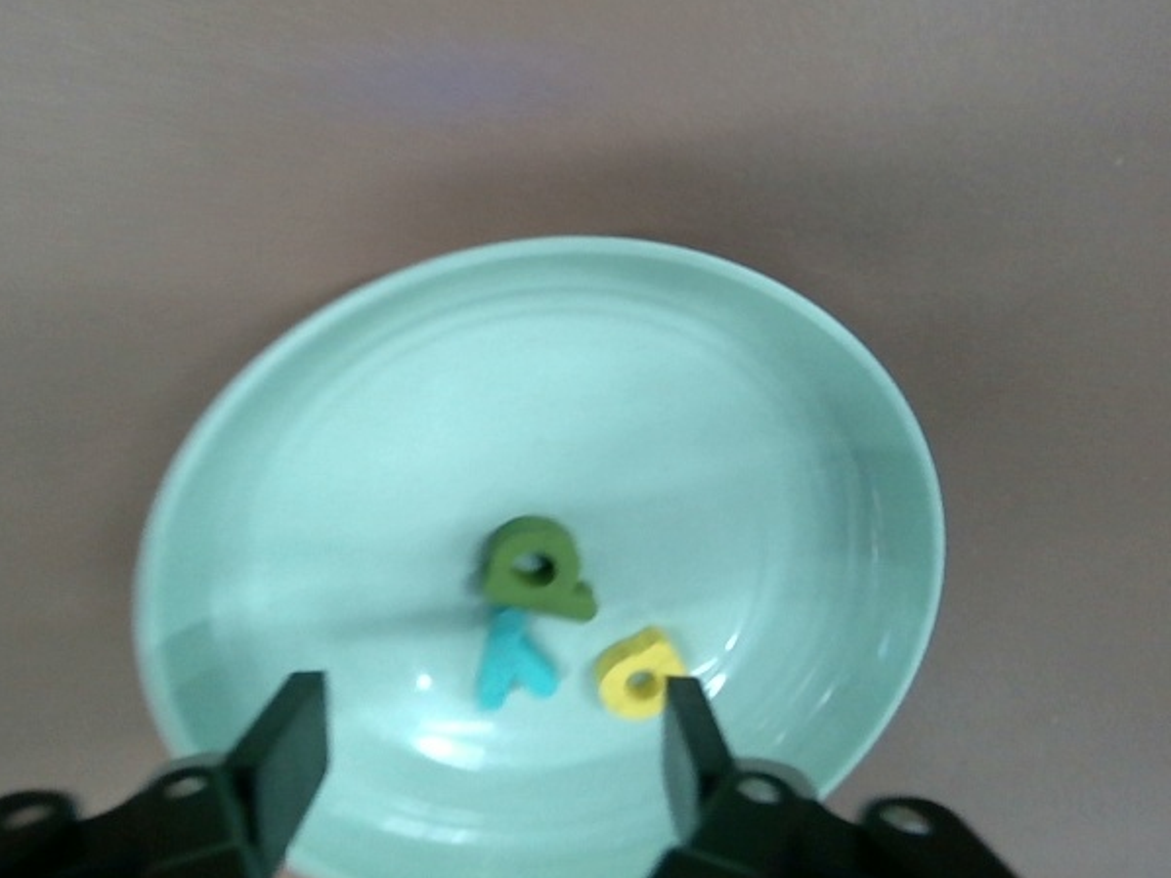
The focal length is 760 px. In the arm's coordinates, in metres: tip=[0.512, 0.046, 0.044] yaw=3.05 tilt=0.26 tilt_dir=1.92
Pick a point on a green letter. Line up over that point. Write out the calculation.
Green letter: at (536, 568)
Going straight down, the gripper lands at: (490, 605)
Offset right in the picture ~ 0.012 m
Offset up in the picture ~ 0.007 m
Picture right, in the arm's axes = (cos(yaw), sin(yaw)) = (cos(3.05), sin(3.05)) = (-0.996, 0.091)
Picture up, in the arm's axes = (-sin(yaw), cos(yaw)) = (-0.091, -0.996)
Move = offset right * picture right + offset up * picture up = 0.012 * (-0.996, 0.091) + 0.007 * (-0.091, -0.996) = (-0.013, -0.006) m
Target = tip + move = (0.512, 0.046) + (-0.013, -0.006) = (0.499, 0.040) m
Distance to move = sqrt((-0.013)**2 + (-0.006)**2) = 0.014 m
Lined up to begin with (within 0.02 m)? 0.014 < 0.02, so yes
